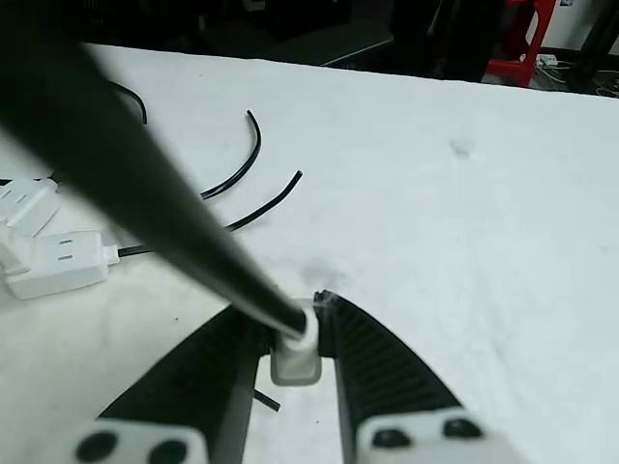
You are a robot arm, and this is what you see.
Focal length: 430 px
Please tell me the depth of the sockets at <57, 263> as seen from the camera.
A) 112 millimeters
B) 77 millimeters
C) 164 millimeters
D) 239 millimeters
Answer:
D
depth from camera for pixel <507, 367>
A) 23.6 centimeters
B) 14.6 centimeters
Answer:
A
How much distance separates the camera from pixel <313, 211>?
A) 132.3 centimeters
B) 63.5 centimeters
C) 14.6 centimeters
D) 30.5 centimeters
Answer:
D
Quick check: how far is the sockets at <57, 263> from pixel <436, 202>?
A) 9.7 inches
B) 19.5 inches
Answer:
A
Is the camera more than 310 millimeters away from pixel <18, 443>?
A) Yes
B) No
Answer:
B
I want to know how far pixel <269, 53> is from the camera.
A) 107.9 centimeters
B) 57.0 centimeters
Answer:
B
